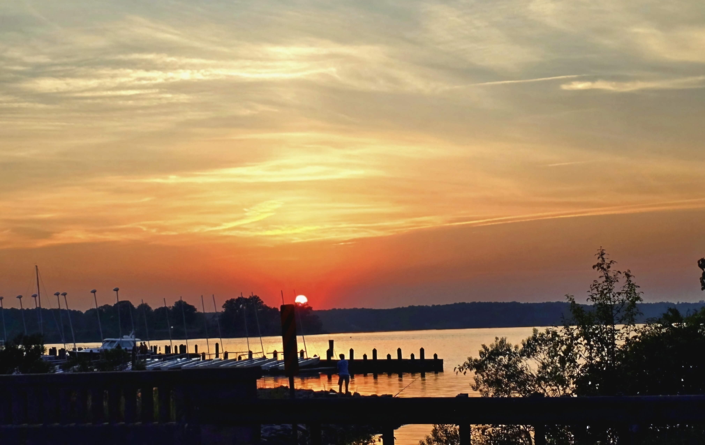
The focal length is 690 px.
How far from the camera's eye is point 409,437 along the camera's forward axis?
25.8 metres

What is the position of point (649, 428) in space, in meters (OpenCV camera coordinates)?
(4.68, 3.24, 10.88)

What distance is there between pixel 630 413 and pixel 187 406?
5.18 m

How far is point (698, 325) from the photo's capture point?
1561 cm

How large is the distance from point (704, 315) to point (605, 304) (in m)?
2.36

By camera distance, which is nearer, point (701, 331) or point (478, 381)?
point (701, 331)

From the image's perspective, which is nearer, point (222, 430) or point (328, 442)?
point (222, 430)

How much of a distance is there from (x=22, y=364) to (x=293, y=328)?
25175 mm

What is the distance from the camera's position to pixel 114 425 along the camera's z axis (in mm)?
8797

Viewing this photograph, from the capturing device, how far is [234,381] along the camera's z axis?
8516 millimetres

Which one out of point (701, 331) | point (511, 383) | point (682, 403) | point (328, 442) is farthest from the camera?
point (328, 442)

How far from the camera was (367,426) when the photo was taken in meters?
25.1

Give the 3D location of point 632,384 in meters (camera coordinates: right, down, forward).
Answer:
(6.35, 3.68, 15.67)

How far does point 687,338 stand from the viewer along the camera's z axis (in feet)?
50.0

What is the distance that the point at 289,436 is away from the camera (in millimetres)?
23188

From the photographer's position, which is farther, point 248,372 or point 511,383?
point 511,383

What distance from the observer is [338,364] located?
42969 mm

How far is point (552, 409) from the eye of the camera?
7660 millimetres

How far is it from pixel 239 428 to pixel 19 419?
10.5 ft

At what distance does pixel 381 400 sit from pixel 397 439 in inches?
709

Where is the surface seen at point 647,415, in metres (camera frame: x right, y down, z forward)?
(3.22, 2.10, 7.54)

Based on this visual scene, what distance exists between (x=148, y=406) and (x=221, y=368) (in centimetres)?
113

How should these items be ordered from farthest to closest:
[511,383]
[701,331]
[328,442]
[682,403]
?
1. [328,442]
2. [511,383]
3. [701,331]
4. [682,403]
